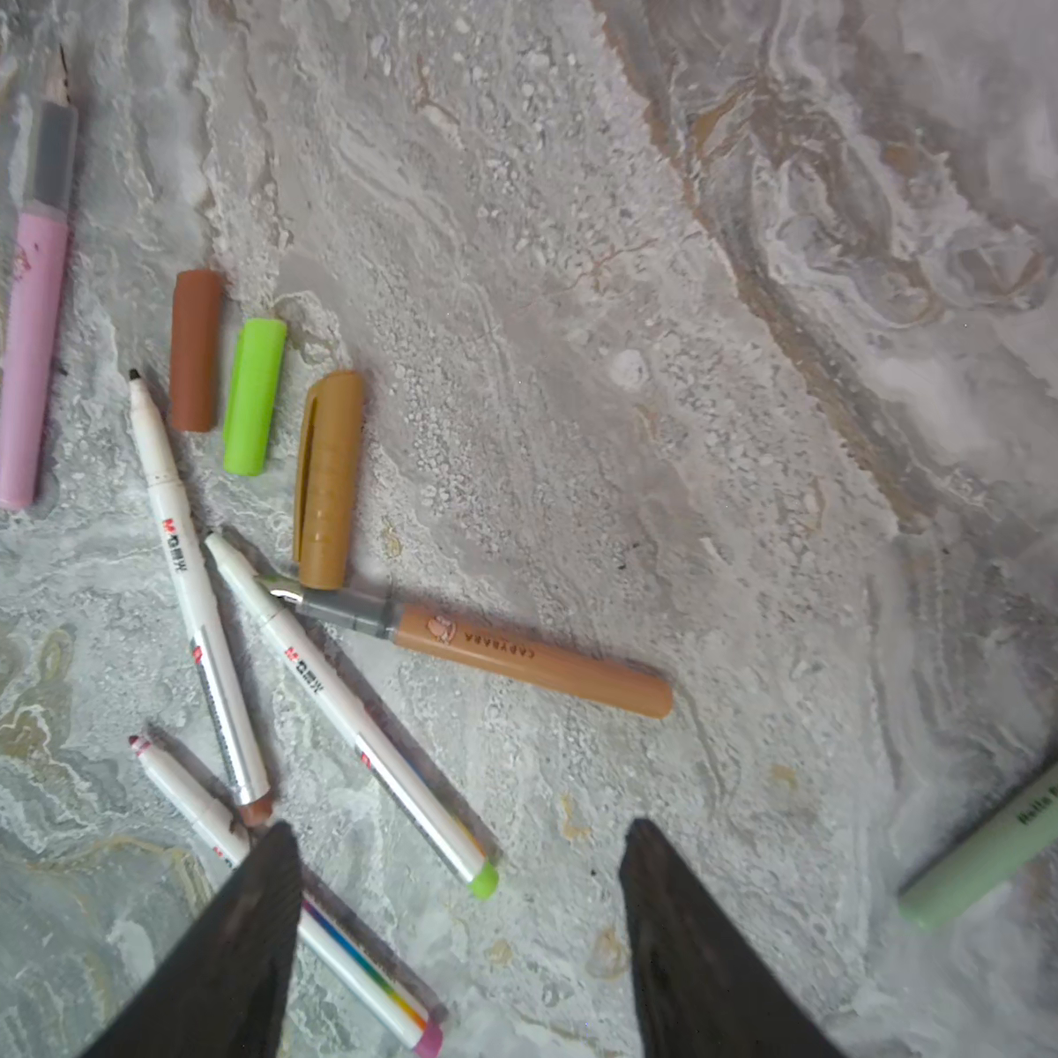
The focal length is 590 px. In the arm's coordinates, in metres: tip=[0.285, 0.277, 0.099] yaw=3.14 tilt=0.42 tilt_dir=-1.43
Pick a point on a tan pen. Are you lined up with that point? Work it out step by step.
Tan pen: at (521, 660)
Spot straight below the gripper: (473, 682)
Offset right in the image: about 0.014 m
Offset up in the image: about 0.010 m
Image right, in the arm's axes = (cos(yaw), sin(yaw)) = (cos(3.14), sin(3.14)) = (-1.000, 0.002)
Image up, in the arm's axes = (-sin(yaw), cos(yaw)) = (-0.002, -1.000)
Move = offset right * image right + offset up * image up = 0.014 * (-1.000, 0.002) + 0.010 * (-0.002, -1.000) = (-0.014, -0.010) m
Goal = tip + move = (0.285, 0.277) + (-0.014, -0.010) = (0.271, 0.267) m
Length of the move = sqrt((-0.014)^2 + (-0.010)^2) = 0.017 m
Lined up (within 0.02 m)? 0.017 < 0.02, so yes
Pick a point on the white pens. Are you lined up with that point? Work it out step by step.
White pens: at (202, 596)
Spot straight below the gripper: (473, 682)
Offset right in the image: about -0.080 m
Offset up in the image: about 0.025 m
Image right, in the arm's axes = (cos(yaw), sin(yaw)) = (cos(3.14), sin(3.14)) = (-1.000, 0.002)
Image up, in the arm's axes = (-sin(yaw), cos(yaw)) = (-0.002, -1.000)
Move = offset right * image right + offset up * image up = -0.080 * (-1.000, 0.002) + 0.025 * (-0.002, -1.000) = (0.080, -0.025) m
Goal = tip + move = (0.285, 0.277) + (0.080, -0.025) = (0.365, 0.252) m
Length of the move = sqrt(0.080^2 + (-0.025)^2) = 0.084 m
Lined up (within 0.02 m)? 0.084 >= 0.02, so no
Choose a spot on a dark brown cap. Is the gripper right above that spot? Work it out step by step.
Dark brown cap: at (194, 352)
Spot straight below the gripper: (473, 682)
Offset right in the image: about -0.079 m
Offset up in the image: about 0.091 m
Image right, in the arm's axes = (cos(yaw), sin(yaw)) = (cos(3.14), sin(3.14)) = (-1.000, 0.002)
Image up, in the arm's axes = (-sin(yaw), cos(yaw)) = (-0.002, -1.000)
Move = offset right * image right + offset up * image up = -0.079 * (-1.000, 0.002) + 0.091 * (-0.002, -1.000) = (0.079, -0.091) m
Goal = tip + move = (0.285, 0.277) + (0.079, -0.091) = (0.364, 0.186) m
Length of the move = sqrt(0.079^2 + (-0.091)^2) = 0.121 m
Lined up (within 0.02 m)? 0.121 >= 0.02, so no
